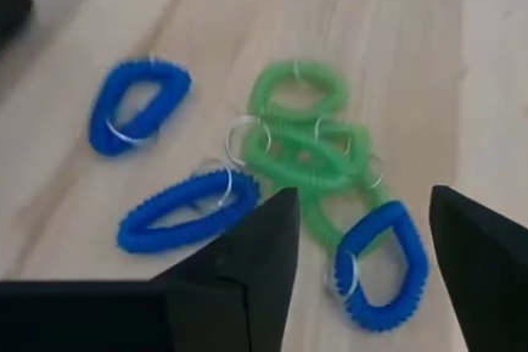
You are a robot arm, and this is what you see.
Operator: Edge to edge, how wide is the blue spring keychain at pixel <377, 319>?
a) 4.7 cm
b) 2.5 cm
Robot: a
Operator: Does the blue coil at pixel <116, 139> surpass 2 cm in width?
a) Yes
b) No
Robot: a
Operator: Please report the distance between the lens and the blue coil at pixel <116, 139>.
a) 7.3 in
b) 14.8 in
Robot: a
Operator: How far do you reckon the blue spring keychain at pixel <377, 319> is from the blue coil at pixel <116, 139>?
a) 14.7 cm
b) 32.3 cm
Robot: a
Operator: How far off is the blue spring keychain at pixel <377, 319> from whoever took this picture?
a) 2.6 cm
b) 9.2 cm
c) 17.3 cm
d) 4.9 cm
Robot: c
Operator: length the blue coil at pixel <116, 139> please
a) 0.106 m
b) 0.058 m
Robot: b
